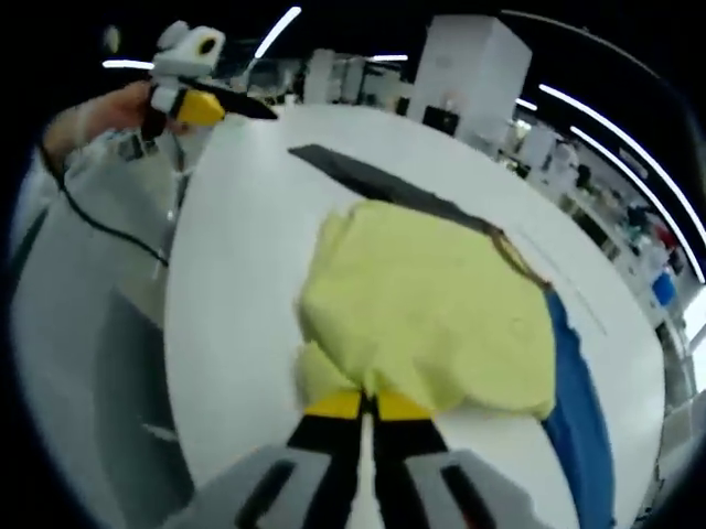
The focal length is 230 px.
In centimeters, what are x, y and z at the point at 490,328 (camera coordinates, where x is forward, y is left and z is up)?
(20.0, -12.4, -4.2)

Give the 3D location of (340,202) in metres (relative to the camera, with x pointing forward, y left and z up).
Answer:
(0.310, 0.033, 0.118)

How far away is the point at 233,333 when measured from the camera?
16.1 centimetres

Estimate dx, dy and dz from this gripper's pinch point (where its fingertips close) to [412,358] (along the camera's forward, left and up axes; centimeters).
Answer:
(2.3, -2.2, 0.5)

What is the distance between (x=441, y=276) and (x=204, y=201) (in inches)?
13.68

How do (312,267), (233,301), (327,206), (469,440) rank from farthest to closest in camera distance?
(327,206), (312,267), (233,301), (469,440)

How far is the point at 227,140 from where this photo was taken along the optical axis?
1.629ft

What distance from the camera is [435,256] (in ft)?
0.829

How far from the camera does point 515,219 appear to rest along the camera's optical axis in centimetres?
42.1

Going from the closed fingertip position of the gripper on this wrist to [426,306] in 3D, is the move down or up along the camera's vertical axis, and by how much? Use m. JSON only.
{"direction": "up", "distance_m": 0.037}

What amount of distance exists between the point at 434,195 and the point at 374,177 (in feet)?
0.361

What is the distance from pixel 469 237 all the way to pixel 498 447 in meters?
0.269

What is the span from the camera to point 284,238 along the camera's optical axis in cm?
24.2

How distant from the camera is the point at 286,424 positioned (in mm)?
127

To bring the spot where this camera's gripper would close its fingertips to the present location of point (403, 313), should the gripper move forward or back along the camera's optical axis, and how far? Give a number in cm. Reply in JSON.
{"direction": "forward", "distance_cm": 5.7}

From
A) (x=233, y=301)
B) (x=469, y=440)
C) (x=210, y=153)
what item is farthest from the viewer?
(x=210, y=153)

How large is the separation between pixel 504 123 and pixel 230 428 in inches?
113.95

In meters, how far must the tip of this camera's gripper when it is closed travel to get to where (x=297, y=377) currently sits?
0.064

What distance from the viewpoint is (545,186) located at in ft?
4.993

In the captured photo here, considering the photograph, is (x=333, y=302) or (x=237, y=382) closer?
(x=237, y=382)

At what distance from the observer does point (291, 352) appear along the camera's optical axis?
0.162m

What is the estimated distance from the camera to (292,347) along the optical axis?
165 mm

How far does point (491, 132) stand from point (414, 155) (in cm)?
227.7

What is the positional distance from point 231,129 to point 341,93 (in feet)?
18.004

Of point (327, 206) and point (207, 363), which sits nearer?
point (207, 363)

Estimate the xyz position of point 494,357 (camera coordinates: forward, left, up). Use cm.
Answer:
(17.2, -11.4, -6.3)

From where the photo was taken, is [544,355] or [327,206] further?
[327,206]
